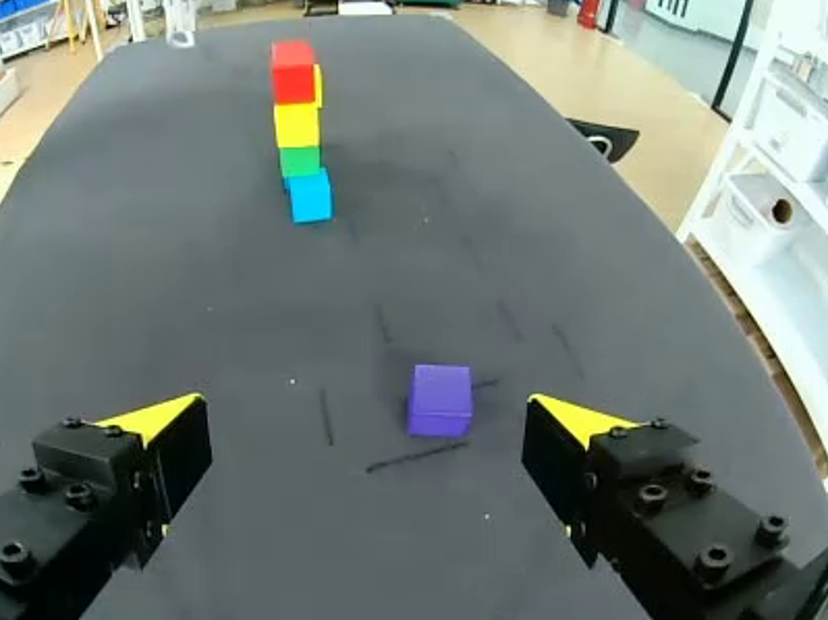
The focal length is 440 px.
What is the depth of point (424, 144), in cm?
43.1
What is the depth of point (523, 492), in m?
0.199
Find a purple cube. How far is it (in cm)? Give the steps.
Pixel: (440, 388)
Edge pixels: (409, 401), (472, 401)
Span in pixels = 472 - 409 = 63 px
Physical span ≈ 3.1 cm
Depth = focal length · physical span / span in pixels = 440 · 3.1 / 63 = 21.7 cm
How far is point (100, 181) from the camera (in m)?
0.376
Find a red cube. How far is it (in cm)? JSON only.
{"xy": [293, 57], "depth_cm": 29.3}
